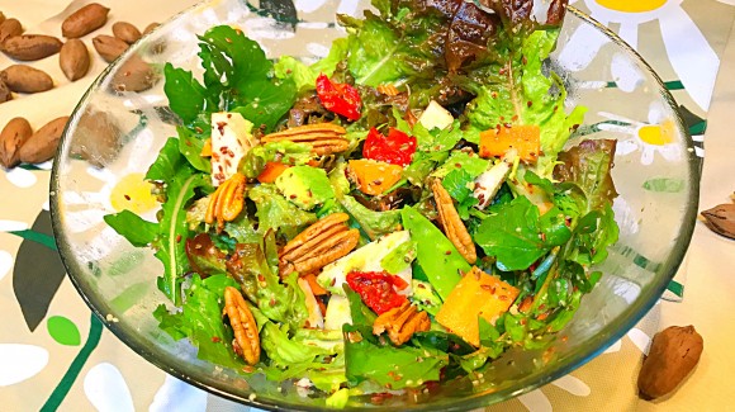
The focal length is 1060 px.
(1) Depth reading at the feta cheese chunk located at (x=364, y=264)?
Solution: 36.9 centimetres.
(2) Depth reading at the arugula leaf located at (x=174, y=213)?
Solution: 39.2 centimetres.
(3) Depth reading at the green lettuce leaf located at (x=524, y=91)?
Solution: 41.0 centimetres.
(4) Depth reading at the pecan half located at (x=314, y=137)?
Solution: 40.5 centimetres.
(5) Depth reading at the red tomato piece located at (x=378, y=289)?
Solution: 36.0 centimetres.
